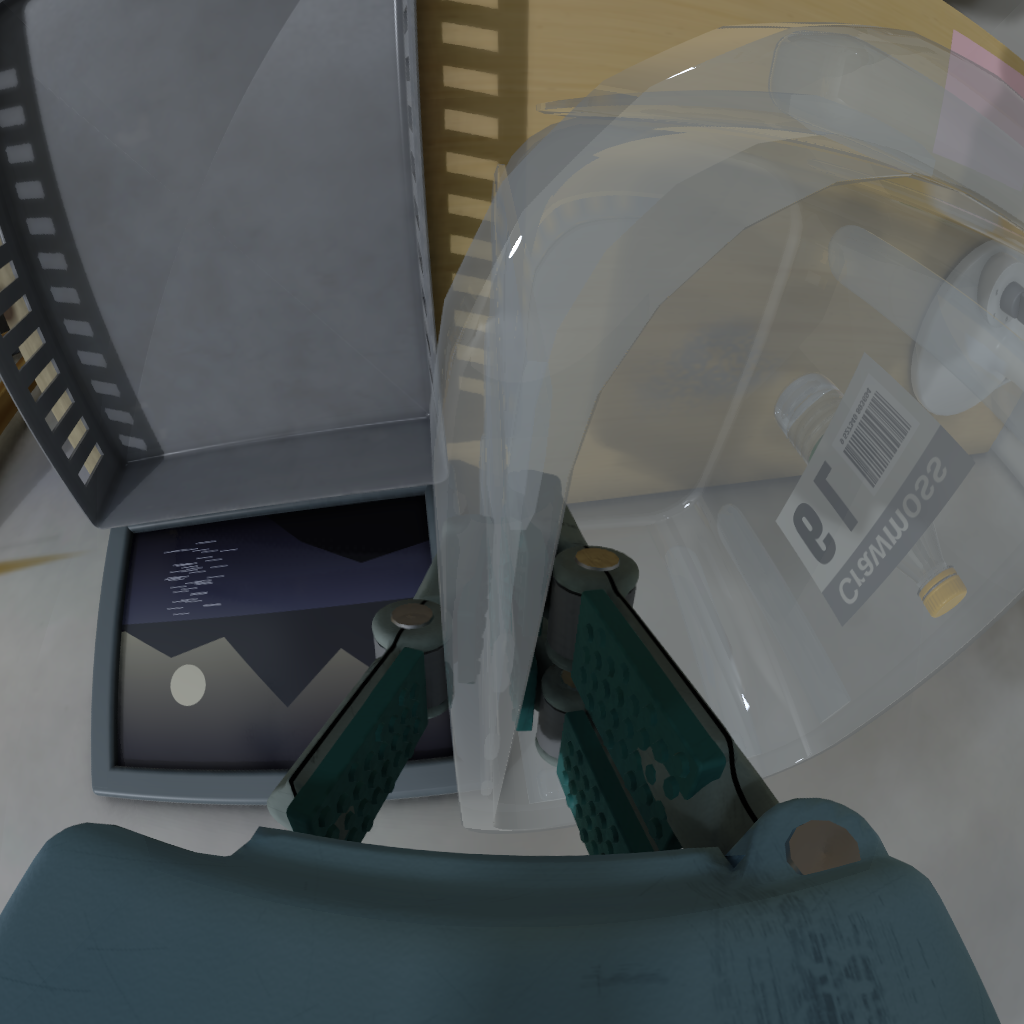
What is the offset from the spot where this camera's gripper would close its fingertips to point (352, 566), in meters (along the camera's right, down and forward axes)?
(-0.106, 0.022, 0.219)

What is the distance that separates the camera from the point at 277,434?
1.108ft

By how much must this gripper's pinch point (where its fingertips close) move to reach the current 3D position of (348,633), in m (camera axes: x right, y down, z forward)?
(-0.104, 0.063, 0.197)

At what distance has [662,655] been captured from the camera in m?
0.07

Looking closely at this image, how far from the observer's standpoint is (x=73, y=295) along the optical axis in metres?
0.23

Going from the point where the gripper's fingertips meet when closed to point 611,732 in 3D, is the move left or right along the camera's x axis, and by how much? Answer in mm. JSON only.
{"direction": "right", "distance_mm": 17}

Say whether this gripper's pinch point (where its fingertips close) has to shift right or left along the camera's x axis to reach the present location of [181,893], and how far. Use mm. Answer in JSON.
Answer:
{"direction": "left", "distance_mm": 22}

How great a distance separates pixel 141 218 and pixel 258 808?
1.177ft

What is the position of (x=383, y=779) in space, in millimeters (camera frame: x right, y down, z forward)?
(-20, 41, 73)

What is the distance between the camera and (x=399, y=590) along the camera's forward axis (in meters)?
0.34

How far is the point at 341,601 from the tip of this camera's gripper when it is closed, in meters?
0.24

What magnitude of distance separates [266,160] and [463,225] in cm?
11.5

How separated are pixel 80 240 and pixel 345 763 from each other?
0.33 metres

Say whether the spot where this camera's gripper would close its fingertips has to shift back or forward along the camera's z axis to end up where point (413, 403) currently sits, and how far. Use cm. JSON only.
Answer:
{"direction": "forward", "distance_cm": 21.3}

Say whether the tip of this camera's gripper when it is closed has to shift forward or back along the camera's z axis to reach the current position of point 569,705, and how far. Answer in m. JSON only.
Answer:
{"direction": "back", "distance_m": 0.037}

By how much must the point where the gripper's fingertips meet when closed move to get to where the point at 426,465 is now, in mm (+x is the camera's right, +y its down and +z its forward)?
(-50, -44, 194)

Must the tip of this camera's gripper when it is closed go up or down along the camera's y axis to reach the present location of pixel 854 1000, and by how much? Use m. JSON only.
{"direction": "down", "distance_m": 0.018}

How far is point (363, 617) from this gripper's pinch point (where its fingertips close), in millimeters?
230

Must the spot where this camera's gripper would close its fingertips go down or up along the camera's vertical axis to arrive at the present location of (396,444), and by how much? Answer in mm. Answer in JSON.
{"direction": "up", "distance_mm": 59}

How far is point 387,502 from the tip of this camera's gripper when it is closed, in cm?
26.0
